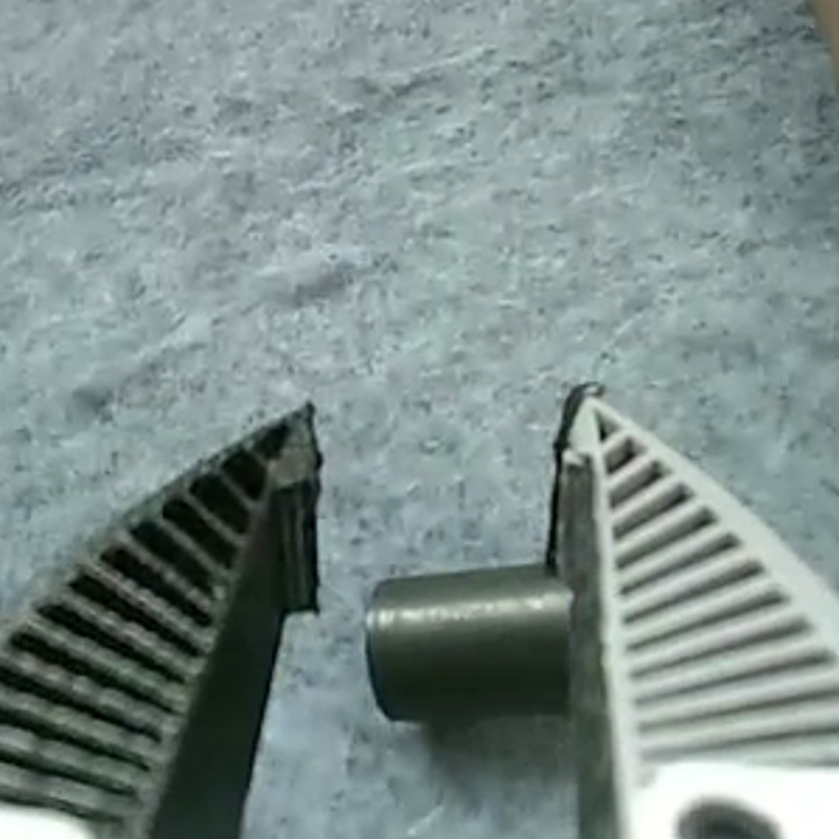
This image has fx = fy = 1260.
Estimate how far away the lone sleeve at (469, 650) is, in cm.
14.4
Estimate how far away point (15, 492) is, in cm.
20.4
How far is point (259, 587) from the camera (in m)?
0.112
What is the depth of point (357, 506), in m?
0.180
